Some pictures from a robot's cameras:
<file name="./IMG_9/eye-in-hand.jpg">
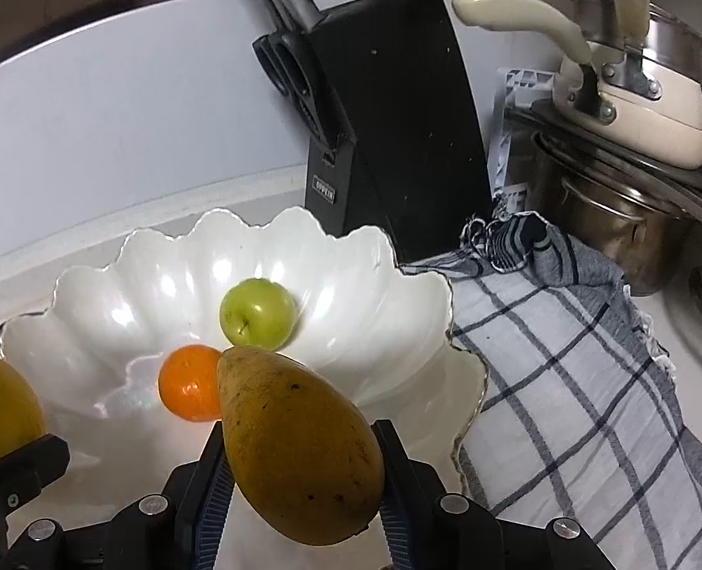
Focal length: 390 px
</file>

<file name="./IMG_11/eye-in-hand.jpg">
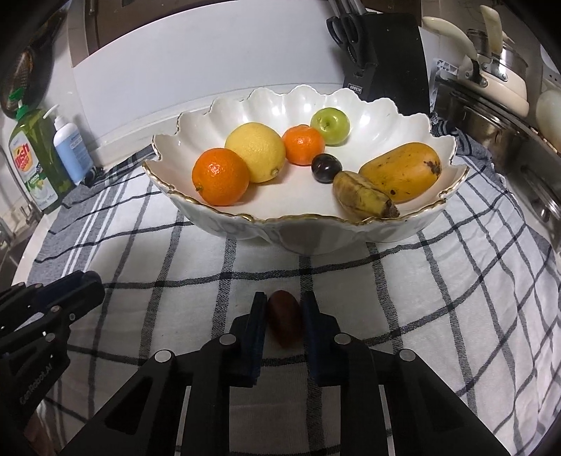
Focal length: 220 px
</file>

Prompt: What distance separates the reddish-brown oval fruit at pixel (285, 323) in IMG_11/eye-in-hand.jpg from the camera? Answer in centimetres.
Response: About 10.8cm.

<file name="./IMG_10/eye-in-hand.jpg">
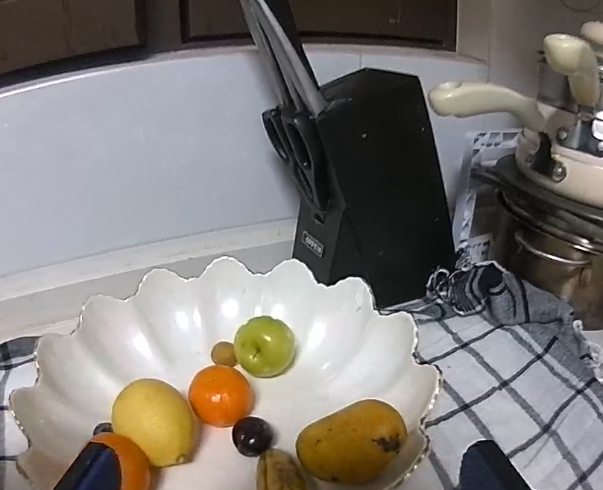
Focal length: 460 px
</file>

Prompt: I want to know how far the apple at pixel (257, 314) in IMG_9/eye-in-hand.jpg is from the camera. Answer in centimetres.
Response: I'd say 22.7cm.

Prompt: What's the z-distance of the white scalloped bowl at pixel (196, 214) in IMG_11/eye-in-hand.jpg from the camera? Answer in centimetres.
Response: Looks like 10.0cm.

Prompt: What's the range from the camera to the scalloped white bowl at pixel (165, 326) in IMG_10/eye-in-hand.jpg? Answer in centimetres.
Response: I'd say 37.9cm.

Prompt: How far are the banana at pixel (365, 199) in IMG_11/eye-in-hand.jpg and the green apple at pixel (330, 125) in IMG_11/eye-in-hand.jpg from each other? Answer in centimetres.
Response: Approximately 15.8cm.

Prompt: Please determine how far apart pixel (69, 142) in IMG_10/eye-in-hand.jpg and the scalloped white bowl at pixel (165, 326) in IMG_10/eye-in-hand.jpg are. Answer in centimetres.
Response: Roughly 20.0cm in a straight line.

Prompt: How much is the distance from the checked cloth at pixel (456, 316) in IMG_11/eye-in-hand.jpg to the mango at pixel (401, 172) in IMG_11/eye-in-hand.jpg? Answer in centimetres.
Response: Best guess: 11.4cm.

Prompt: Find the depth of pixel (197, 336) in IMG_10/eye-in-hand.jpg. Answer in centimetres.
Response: About 38.5cm.

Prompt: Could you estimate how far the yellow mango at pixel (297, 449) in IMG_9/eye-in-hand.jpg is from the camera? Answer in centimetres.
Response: About 7.9cm.

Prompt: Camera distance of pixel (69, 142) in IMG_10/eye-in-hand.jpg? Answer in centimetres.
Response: It's roughly 39.3cm from the lens.

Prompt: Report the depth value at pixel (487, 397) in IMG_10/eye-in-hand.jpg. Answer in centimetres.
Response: Estimated at 34.5cm.

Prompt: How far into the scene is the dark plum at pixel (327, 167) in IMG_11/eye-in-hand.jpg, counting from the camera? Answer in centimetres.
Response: Around 17.9cm.

